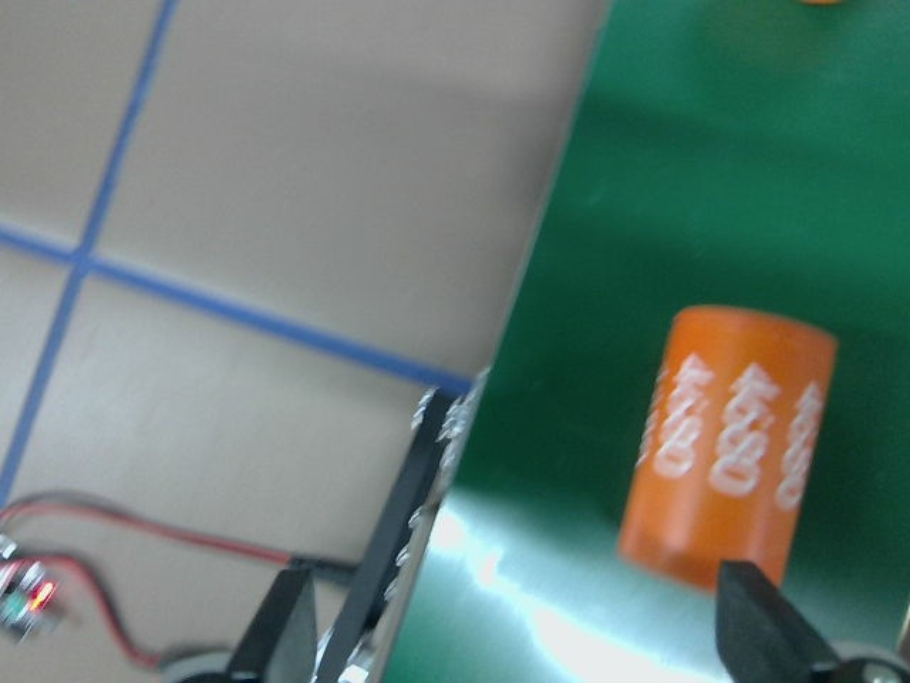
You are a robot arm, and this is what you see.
How far should you strafe to line up with the orange cylinder at (741, 392)?

Right 0.068 m

Robot self-check: advance 0.02 m in gripper direction; still short of the orange cylinder at (741, 392)?

Yes

Homework: in the wrist camera image, how far above or below the gripper axis is the orange cylinder at (741, 392)?

Up 0.040 m

